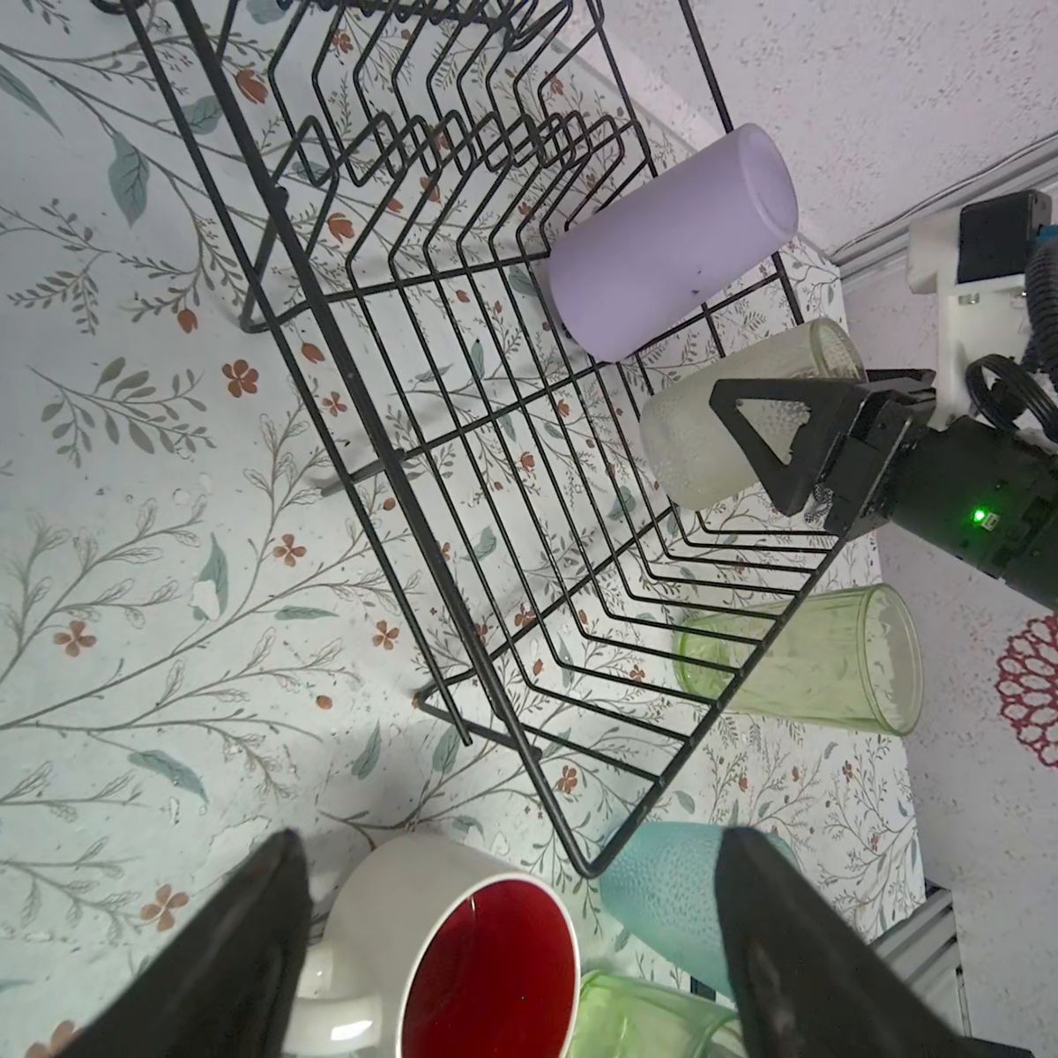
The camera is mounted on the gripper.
Would a 90 mm gap between the fingers be wide enough for the lilac tumbler at column 669, row 243? Answer yes or no. Yes
Going from the lilac tumbler at column 669, row 243 to the frosted beige tumbler at column 687, row 448, what are the camera-frame left/right, up/down and forward/back distances? (Unit: mm) 21 mm to the right, 102 mm down, 41 mm forward
